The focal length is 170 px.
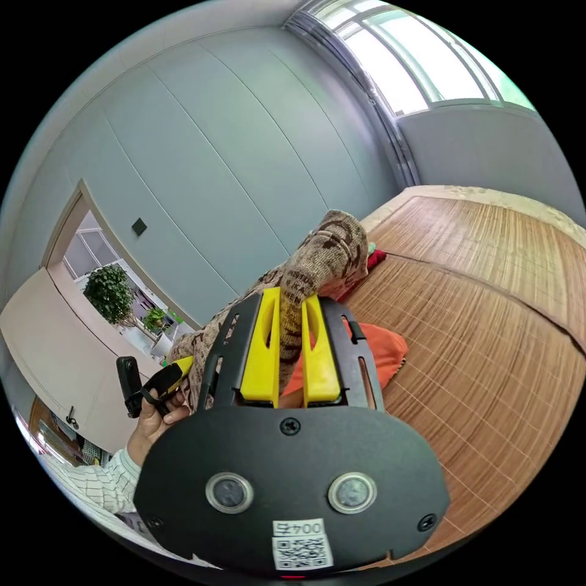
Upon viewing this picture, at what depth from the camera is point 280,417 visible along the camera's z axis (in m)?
0.047

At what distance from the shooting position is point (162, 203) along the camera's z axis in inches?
35.03

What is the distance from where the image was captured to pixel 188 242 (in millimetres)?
1085

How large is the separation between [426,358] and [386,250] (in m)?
0.446

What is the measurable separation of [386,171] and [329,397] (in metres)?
2.191

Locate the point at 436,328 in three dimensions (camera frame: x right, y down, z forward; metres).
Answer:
(0.330, 0.070, 0.313)

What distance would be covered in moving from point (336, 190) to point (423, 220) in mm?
1003

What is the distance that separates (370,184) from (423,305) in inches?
64.63

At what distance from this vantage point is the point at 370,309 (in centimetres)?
46.8

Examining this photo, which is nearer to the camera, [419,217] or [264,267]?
[419,217]

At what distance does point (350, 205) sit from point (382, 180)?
1.818ft

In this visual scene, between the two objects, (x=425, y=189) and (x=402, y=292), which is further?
(x=425, y=189)

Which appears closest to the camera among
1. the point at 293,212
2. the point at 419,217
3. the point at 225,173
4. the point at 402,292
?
the point at 402,292

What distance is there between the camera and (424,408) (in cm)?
22.5

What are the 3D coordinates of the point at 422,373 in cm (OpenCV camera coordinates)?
(26.3, 15.4, 27.4)

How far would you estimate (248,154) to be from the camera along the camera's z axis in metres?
0.980

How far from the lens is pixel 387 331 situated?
0.364 metres

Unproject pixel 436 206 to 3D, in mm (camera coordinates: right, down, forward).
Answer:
(696, -454, 591)

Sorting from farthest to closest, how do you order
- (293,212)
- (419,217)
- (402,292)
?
(293,212), (419,217), (402,292)

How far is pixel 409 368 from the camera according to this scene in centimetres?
29.8

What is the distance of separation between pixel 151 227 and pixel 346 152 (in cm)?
177.6

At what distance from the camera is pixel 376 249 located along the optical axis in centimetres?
62.9
